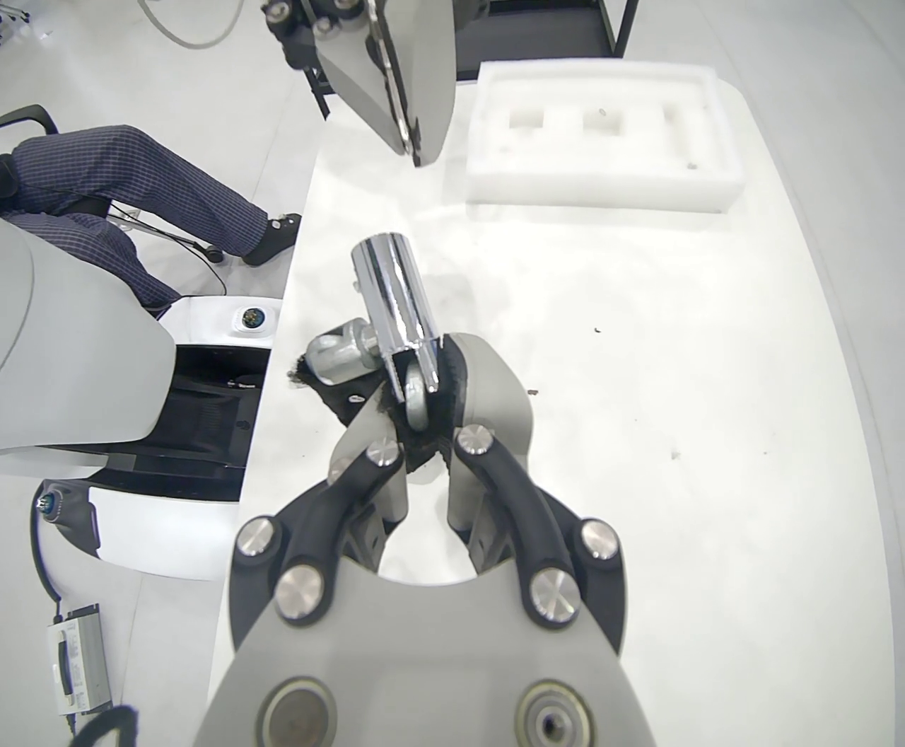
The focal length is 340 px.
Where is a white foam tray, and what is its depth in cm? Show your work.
Position in the image: (602, 136)
Edge pixels: (469, 128), (733, 139)
Span in pixels = sqrt((733 - 469)^2 + (139 - 128)^2) = 264 px
Actual span ≈ 30.2 cm
Distance = focal length * actual span / span in pixels = 340 * 30.2 / 264 = 38.9 cm
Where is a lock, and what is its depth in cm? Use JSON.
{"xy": [392, 293], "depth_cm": 10.1}
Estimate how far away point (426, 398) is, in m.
0.095
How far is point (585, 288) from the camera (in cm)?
35.7
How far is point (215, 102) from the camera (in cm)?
163.8
